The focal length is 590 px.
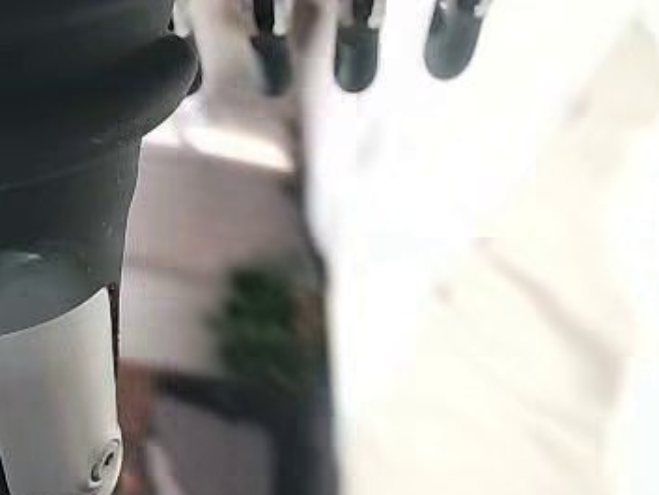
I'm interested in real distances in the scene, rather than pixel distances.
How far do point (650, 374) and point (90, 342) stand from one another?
44.0cm

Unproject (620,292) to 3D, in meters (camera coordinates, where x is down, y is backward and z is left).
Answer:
(0.033, -0.465, -0.216)

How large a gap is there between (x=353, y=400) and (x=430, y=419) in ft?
0.751

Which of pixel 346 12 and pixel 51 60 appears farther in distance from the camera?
pixel 346 12

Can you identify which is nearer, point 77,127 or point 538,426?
point 77,127

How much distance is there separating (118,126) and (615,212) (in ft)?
1.617

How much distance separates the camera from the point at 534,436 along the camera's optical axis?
523 mm

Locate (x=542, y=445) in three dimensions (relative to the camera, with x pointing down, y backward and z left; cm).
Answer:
(16.5, -51.5, -17.6)

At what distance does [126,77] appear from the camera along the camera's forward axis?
0.054 meters

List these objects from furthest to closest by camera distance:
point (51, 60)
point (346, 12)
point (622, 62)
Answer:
point (622, 62) → point (346, 12) → point (51, 60)

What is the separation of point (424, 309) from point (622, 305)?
293 millimetres

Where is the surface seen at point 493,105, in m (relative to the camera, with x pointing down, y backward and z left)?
(-0.159, -0.670, -0.181)

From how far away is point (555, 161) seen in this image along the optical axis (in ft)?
1.819

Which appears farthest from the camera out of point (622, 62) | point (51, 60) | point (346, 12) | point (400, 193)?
point (400, 193)

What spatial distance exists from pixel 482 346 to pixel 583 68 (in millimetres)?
277

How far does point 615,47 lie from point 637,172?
0.118 meters

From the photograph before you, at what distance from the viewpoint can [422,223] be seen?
2.557 feet

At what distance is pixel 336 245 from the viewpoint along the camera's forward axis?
1.080 meters

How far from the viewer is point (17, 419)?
0.214ft

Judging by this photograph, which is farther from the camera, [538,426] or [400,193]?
[400,193]

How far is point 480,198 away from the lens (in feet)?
2.159

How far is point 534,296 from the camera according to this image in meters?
0.548

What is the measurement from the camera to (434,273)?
72.8 cm
